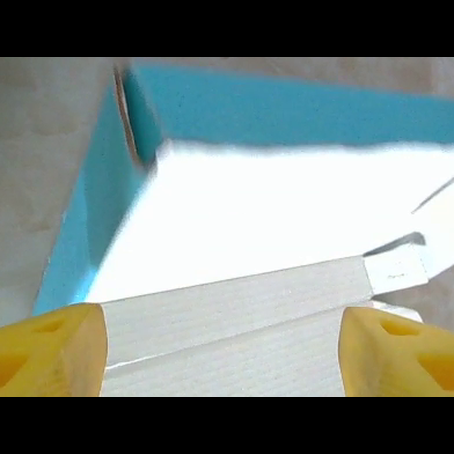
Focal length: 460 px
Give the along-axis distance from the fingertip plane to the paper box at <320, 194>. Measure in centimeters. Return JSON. {"answer_cm": 6.7}
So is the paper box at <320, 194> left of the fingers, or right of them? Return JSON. {"answer": "right"}
